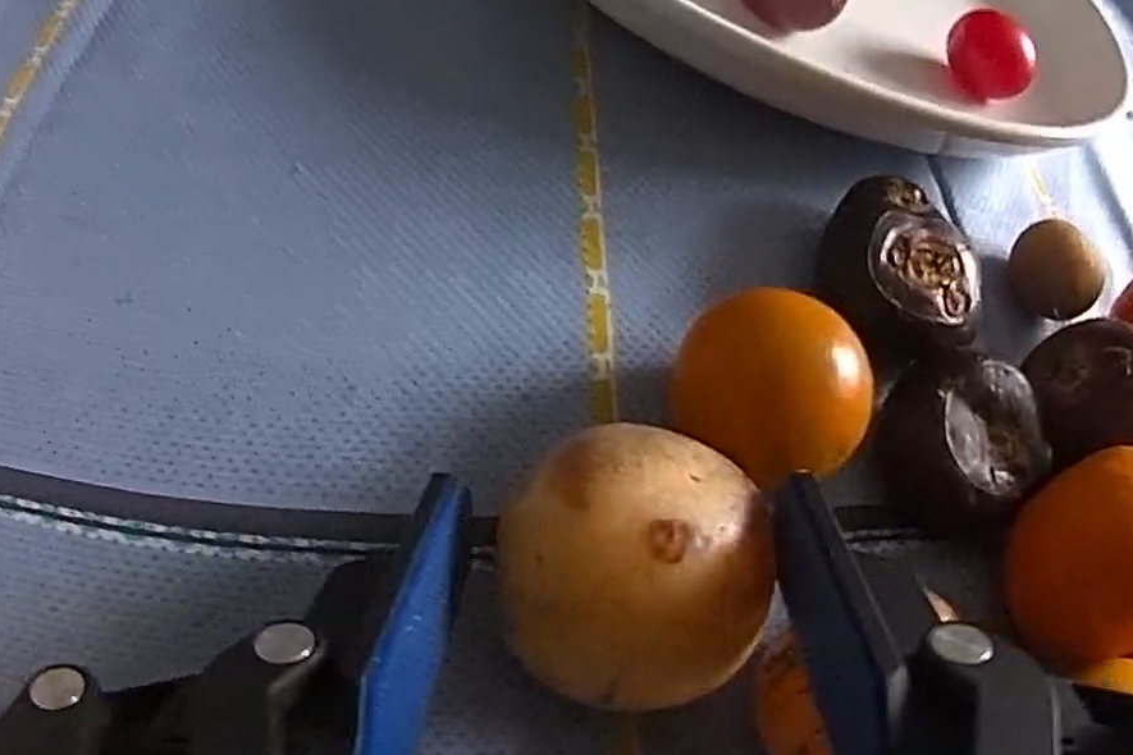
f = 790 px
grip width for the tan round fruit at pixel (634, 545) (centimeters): 4.0
